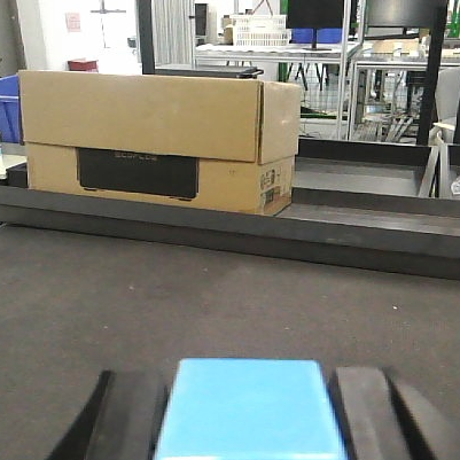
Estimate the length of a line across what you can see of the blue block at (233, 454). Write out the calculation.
Real size ≈ 2.9 cm
Edge pixels: (154, 454), (348, 454)
Size in the image = 348 − 154 = 194 px
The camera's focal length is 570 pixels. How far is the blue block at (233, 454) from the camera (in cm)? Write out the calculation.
Distance from the camera = focal length × real size / size in the image = 570 × 2.9 / 194 = 8.5 cm
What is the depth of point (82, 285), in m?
0.89
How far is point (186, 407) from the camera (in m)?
0.10
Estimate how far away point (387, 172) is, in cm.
160.0
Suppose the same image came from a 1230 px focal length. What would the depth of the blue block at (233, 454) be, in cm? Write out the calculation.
Distance from the camera = focal length × real size / size in the image = 1230 × 2.9 / 194 = 18.4 cm
